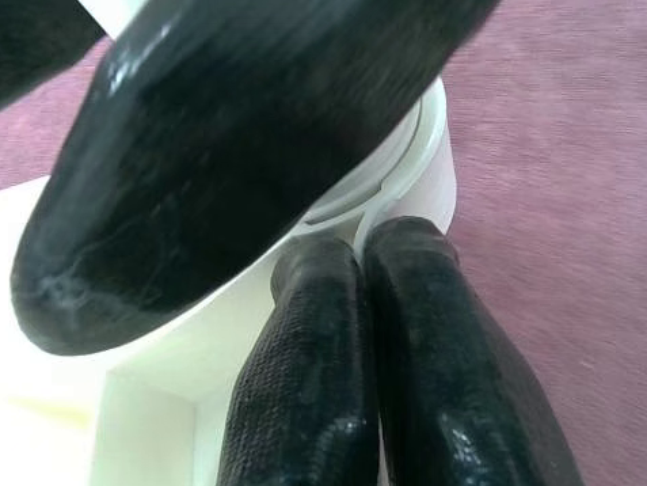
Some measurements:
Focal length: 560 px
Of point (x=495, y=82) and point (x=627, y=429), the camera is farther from point (x=495, y=82).
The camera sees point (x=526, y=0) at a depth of 230 millimeters.
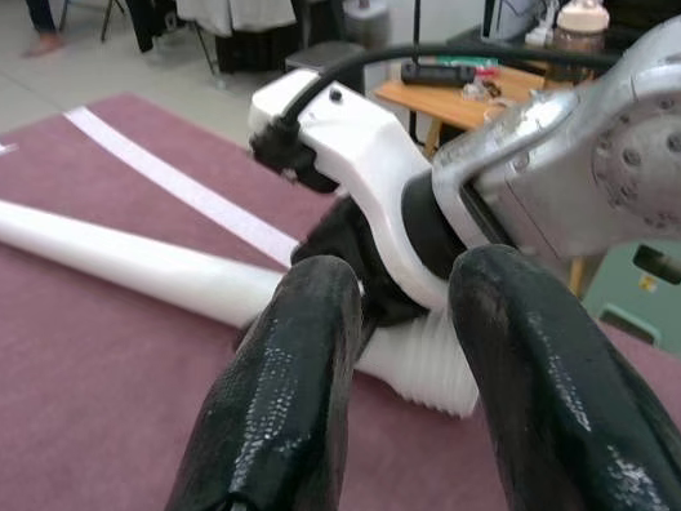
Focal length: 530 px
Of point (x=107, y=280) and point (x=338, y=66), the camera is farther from point (x=107, y=280).
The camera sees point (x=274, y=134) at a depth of 197 millimeters.
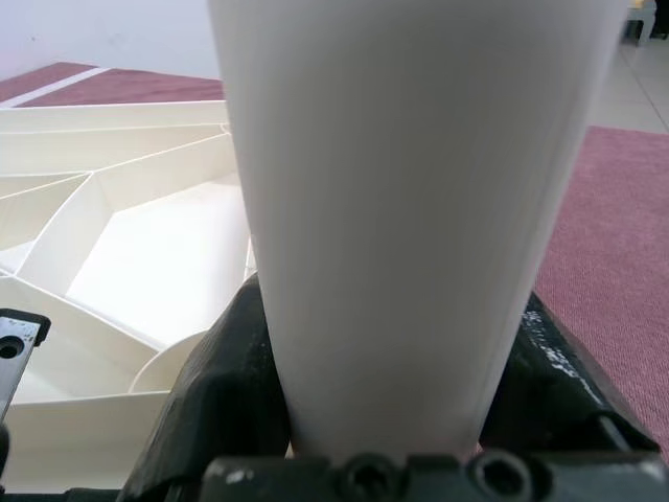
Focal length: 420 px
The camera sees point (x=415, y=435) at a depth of 62 millimeters.
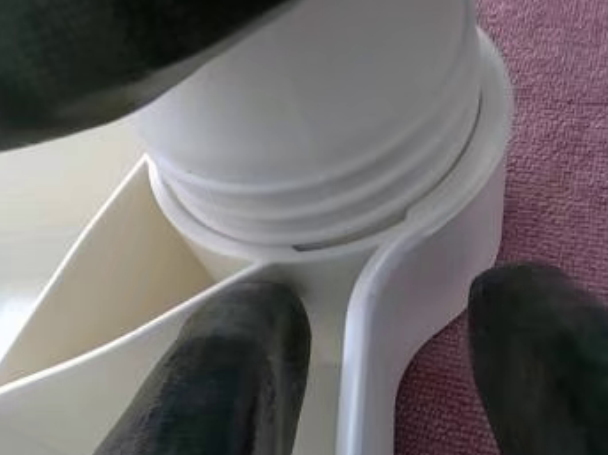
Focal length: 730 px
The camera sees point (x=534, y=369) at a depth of 71 millimeters.
